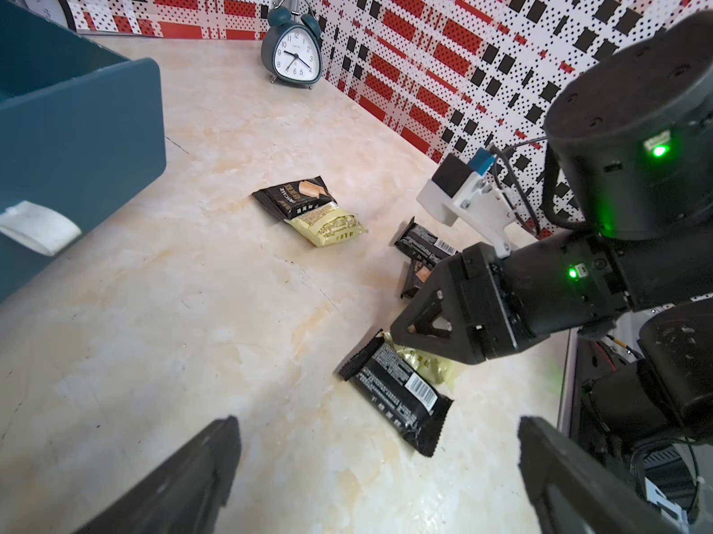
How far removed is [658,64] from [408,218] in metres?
0.299

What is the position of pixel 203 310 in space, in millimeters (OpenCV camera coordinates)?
(-117, 32, 241)

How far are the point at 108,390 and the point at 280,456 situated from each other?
0.365 ft

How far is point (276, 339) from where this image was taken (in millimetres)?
245

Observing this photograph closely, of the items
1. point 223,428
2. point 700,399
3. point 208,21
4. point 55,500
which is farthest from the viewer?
point 208,21

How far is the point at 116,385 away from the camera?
197mm

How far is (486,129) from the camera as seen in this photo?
520 millimetres

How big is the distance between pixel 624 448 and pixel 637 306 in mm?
212

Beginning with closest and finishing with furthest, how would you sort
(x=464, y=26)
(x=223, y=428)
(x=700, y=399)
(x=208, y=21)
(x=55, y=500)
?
1. (x=223, y=428)
2. (x=55, y=500)
3. (x=700, y=399)
4. (x=464, y=26)
5. (x=208, y=21)

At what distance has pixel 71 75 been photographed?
0.590 ft

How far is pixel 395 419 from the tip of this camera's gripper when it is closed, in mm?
143

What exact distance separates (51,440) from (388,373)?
0.660 feet

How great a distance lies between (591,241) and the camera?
16.1 centimetres

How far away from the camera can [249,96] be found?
45.6 cm

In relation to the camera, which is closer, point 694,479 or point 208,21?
point 694,479

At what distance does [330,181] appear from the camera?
0.395 m

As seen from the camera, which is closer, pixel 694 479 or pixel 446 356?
pixel 446 356

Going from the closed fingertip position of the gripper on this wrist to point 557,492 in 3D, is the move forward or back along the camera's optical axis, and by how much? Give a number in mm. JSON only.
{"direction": "back", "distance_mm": 20}

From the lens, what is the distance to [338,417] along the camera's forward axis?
0.224m

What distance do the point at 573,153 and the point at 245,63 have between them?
555 millimetres

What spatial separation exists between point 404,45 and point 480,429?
0.583 metres

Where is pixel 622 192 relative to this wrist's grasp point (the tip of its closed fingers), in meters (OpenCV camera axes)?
(0.101, -0.078, 0.019)

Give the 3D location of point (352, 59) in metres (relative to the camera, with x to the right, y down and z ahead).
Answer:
(-0.005, -0.396, 0.609)

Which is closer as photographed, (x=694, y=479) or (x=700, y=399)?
(x=700, y=399)

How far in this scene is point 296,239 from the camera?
0.315 metres

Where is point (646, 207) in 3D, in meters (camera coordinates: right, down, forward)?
(0.117, -0.022, 0.113)

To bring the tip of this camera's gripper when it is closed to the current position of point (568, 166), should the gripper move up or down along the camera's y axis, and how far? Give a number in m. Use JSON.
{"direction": "up", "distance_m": 0.091}
